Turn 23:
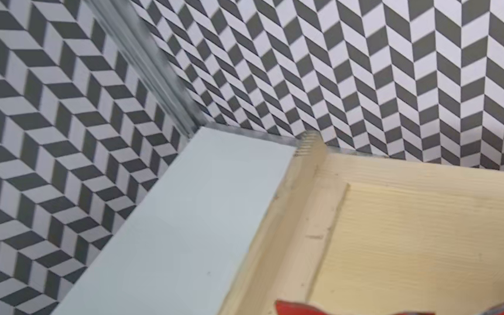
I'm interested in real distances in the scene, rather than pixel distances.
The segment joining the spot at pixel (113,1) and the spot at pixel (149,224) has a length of 248 millimetres.
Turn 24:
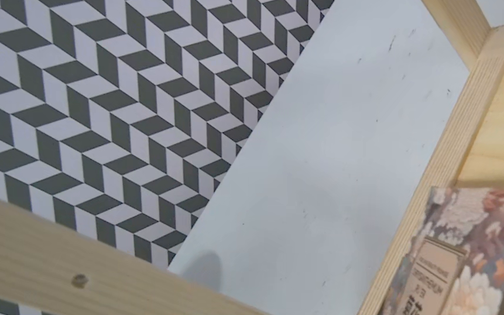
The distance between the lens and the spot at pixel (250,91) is 530 millimetres.
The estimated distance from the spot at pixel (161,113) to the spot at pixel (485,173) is 412 millimetres.
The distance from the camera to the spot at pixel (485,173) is 143 millimetres.
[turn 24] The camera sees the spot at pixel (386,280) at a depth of 157 millimetres.
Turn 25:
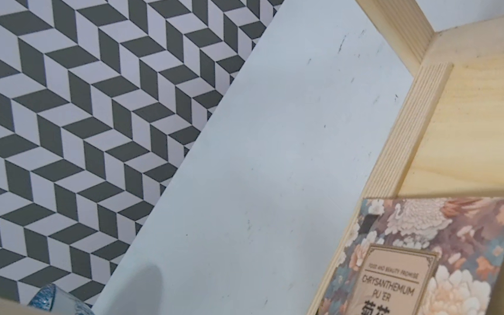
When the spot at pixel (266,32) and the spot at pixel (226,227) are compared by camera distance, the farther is the spot at pixel (266,32).
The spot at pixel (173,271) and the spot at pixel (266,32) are 260 millimetres apart.
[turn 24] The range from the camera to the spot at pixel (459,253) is 100 millimetres.
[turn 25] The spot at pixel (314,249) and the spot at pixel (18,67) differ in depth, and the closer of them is the spot at pixel (314,249).
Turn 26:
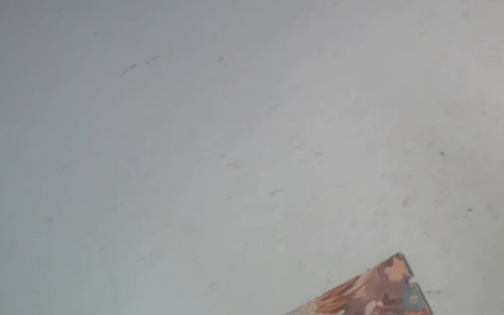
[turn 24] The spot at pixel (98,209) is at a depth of 501 millimetres.
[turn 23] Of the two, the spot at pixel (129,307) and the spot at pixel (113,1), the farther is the spot at pixel (113,1).
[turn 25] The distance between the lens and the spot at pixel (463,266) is 94 millimetres.
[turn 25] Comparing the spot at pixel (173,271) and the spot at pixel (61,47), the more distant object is the spot at pixel (61,47).
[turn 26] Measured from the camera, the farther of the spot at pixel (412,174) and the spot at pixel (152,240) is the spot at pixel (152,240).
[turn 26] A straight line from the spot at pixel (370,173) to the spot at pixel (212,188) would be 59 millimetres long.
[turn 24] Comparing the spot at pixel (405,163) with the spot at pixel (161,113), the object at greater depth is the spot at pixel (161,113).
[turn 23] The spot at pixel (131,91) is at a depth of 622 millimetres.
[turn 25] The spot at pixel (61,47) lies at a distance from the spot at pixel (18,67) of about 39 millimetres.
